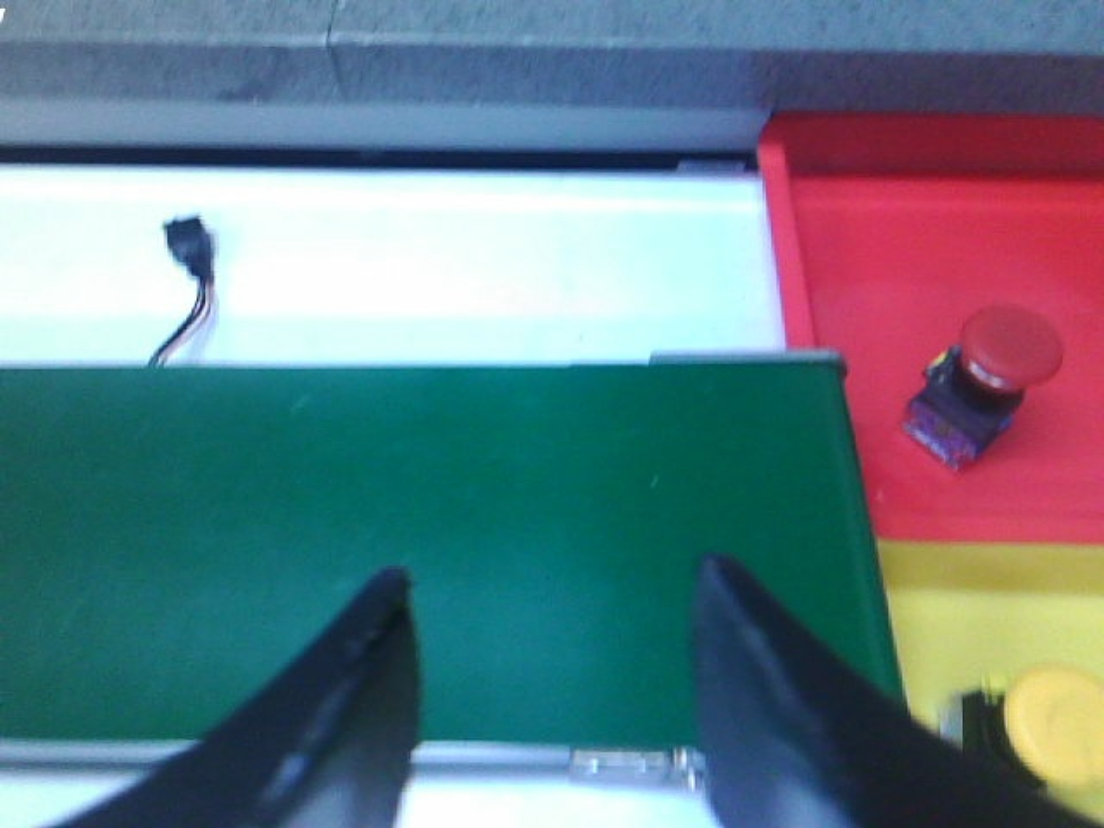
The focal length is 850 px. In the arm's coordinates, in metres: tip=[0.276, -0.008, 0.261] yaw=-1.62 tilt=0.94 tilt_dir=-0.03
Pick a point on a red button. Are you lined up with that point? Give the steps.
Red button: at (1009, 345)
Spot straight below the gripper: below the picture
Offset right in the picture ~ 0.169 m
Offset up in the picture ~ 0.159 m
Picture right, in the arm's axes = (cos(yaw), sin(yaw)) = (cos(-1.62), sin(-1.62)) = (-0.049, -0.999)
Picture up, in the arm's axes = (-sin(yaw), cos(yaw)) = (0.999, -0.049)
Move = offset right * picture right + offset up * picture up = 0.169 * (-0.049, -0.999) + 0.159 * (0.999, -0.049) = (0.151, -0.177) m
Target = tip + move = (0.276, -0.008) + (0.151, -0.177) = (0.427, -0.185) m
Length of the move = sqrt(0.151**2 + (-0.177)**2) = 0.233 m
Lined up (within 0.02 m)? 0.233 >= 0.02, so no
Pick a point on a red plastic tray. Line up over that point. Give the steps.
Red plastic tray: at (915, 219)
Spot straight below the gripper: below the picture
Offset right in the picture ~ 0.188 m
Offset up in the picture ~ 0.296 m
Picture right, in the arm's axes = (cos(yaw), sin(yaw)) = (cos(-1.62), sin(-1.62)) = (-0.049, -0.999)
Picture up, in the arm's axes = (-sin(yaw), cos(yaw)) = (0.999, -0.049)
Move = offset right * picture right + offset up * picture up = 0.188 * (-0.049, -0.999) + 0.296 * (0.999, -0.049) = (0.286, -0.202) m
Target = tip + move = (0.276, -0.008) + (0.286, -0.202) = (0.562, -0.210) m
Length of the move = sqrt(0.286**2 + (-0.202)**2) = 0.350 m
Lined up before the move (within 0.02 m)? 0.350 >= 0.02, so no
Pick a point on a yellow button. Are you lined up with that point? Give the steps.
Yellow button: at (1053, 702)
Spot straight below the gripper: below the picture
Offset right in the picture ~ 0.145 m
Offset up in the picture ~ 0.027 m
Picture right, in the arm's axes = (cos(yaw), sin(yaw)) = (cos(-1.62), sin(-1.62)) = (-0.049, -0.999)
Picture up, in the arm's axes = (-sin(yaw), cos(yaw)) = (0.999, -0.049)
Move = offset right * picture right + offset up * picture up = 0.145 * (-0.049, -0.999) + 0.027 * (0.999, -0.049) = (0.020, -0.146) m
Target = tip + move = (0.276, -0.008) + (0.020, -0.146) = (0.296, -0.154) m
Length of the move = sqrt(0.020**2 + (-0.146)**2) = 0.147 m
Lined up (within 0.02 m)? 0.147 >= 0.02, so no
